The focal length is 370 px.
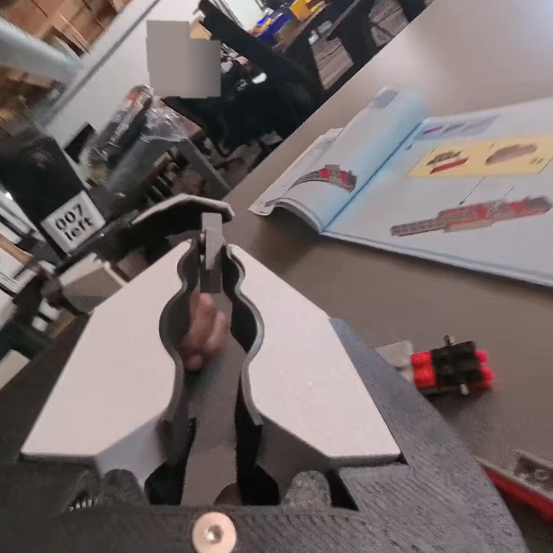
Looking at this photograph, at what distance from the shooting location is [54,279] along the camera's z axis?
0.208m

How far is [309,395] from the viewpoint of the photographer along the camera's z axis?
77 mm

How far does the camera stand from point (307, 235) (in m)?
0.324

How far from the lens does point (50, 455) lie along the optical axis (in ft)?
0.187

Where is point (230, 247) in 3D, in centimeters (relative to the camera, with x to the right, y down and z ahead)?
(-1.8, -1.0, 13.1)

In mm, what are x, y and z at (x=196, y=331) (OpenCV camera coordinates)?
(-60, 40, 258)

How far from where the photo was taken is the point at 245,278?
11.3 centimetres

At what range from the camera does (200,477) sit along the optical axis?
211 millimetres

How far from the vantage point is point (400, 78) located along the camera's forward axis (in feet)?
1.400

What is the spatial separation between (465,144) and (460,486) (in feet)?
0.840

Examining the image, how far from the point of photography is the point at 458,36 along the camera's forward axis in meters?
0.407

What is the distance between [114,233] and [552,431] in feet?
0.743

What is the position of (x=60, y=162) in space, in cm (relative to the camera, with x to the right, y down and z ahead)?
(-14.9, -7.7, 23.1)

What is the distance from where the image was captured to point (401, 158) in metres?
0.310
